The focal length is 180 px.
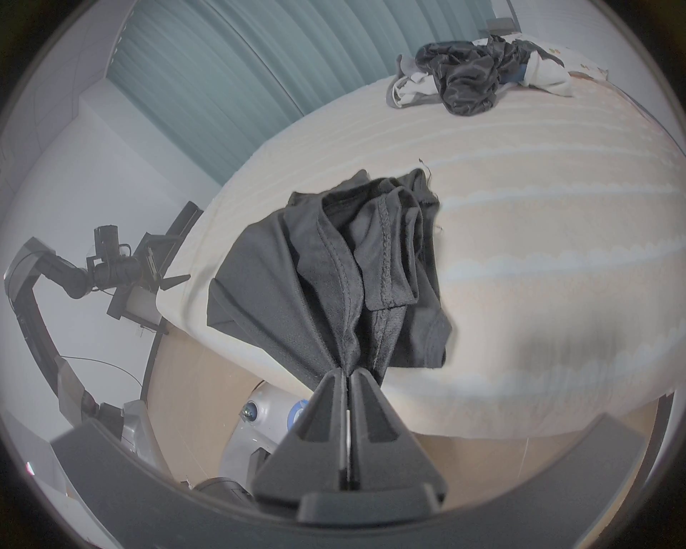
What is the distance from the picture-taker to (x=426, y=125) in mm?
241

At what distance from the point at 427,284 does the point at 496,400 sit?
0.085 metres

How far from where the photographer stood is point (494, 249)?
113mm

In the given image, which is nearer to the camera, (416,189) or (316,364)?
(316,364)

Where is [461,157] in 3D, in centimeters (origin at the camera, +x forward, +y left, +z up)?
(17.3, -14.0, 13.9)

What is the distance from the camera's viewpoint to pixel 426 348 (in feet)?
0.328

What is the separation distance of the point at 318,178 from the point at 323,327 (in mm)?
280

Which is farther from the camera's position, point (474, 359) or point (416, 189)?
point (416, 189)

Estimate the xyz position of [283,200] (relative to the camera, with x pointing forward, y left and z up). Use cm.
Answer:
(33.8, 11.5, 14.6)

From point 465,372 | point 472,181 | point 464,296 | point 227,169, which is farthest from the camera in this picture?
point 227,169

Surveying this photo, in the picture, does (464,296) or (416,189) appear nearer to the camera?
(464,296)

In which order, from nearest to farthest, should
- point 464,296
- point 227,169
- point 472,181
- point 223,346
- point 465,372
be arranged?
point 465,372
point 464,296
point 472,181
point 223,346
point 227,169

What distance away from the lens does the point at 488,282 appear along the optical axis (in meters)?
0.106

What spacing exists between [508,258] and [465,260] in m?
0.033

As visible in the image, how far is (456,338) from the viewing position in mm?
102

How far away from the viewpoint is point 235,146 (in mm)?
1599

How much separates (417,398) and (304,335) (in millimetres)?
92

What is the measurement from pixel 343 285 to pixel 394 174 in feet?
0.587

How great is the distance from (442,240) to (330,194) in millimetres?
97

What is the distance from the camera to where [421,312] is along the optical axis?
10.6 cm

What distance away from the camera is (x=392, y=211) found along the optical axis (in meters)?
0.116

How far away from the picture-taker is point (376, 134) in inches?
11.83

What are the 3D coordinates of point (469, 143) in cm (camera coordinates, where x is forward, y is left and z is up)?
(17.6, -16.2, 16.9)
